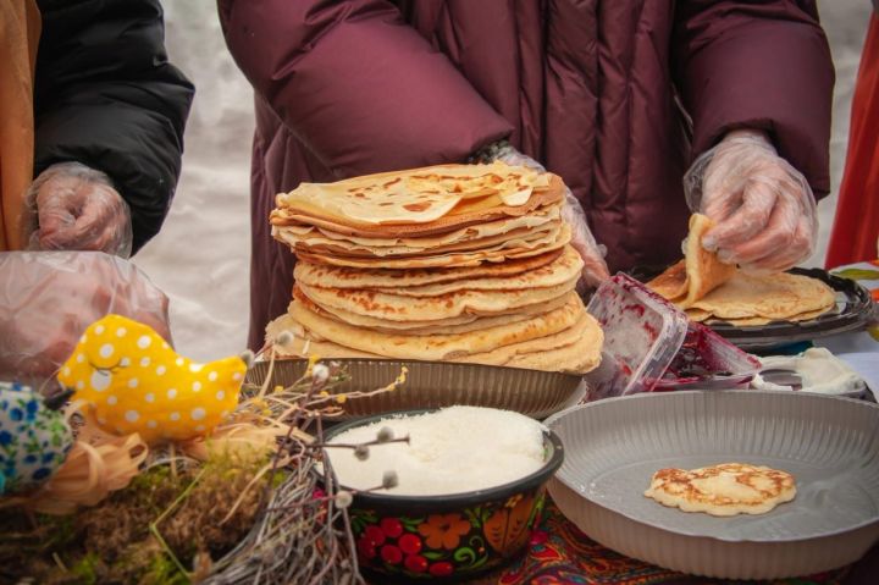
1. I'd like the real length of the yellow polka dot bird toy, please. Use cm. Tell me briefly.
Around 9.4 centimeters long.
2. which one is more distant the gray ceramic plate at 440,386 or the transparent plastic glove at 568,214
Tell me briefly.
I think the transparent plastic glove.
